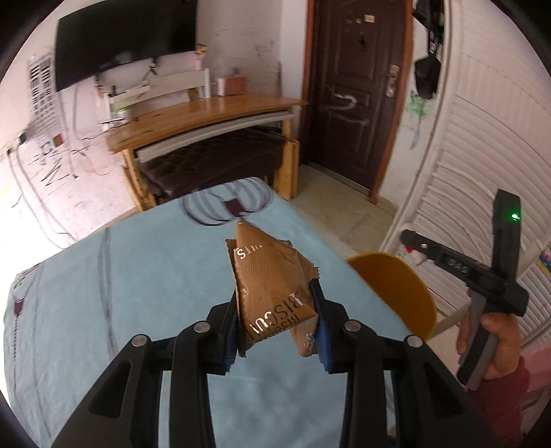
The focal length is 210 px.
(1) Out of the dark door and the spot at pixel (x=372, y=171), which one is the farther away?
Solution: spot at pixel (x=372, y=171)
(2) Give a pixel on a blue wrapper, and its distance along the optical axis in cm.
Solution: can't see any blue wrapper
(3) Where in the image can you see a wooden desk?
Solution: (x=207, y=117)
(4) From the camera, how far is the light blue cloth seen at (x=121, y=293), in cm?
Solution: 18.9
